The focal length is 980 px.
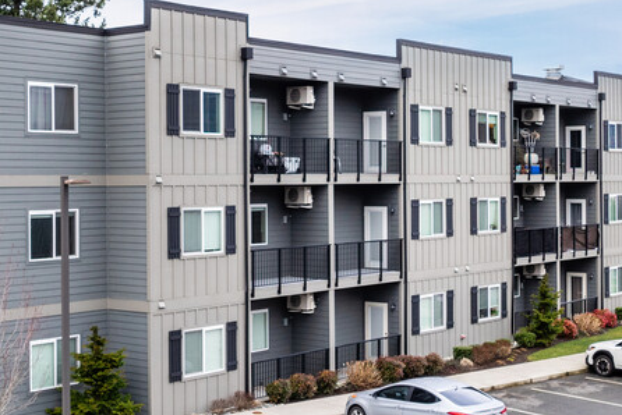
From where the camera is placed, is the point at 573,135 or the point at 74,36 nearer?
the point at 74,36

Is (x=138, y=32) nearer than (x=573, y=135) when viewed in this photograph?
Yes

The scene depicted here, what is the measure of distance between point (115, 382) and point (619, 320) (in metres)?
26.3

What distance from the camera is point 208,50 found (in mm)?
25731

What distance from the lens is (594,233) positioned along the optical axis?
4213cm

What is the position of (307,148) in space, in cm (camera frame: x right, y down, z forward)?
(-12, -182, 2956)

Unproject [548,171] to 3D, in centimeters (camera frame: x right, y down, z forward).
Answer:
(948, -148, 3960)

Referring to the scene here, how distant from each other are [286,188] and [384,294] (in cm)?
544

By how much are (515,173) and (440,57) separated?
22.4ft

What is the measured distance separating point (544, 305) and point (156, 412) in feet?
59.5

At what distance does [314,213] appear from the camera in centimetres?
3013

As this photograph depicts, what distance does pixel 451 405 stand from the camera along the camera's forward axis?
22884 millimetres

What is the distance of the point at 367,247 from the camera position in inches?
1245

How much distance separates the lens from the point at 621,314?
43.3 metres

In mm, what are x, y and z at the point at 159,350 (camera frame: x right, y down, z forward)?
(-3821, 3566, 24746)

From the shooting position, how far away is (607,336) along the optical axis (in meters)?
39.0

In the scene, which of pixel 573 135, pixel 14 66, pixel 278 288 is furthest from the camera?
pixel 573 135

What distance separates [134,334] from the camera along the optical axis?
24824 millimetres

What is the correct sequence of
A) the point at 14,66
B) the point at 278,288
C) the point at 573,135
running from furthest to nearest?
the point at 573,135 → the point at 278,288 → the point at 14,66

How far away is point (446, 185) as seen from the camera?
112 ft

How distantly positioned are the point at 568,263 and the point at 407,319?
13483 mm

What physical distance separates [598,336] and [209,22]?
21.8 m

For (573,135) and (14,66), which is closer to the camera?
(14,66)
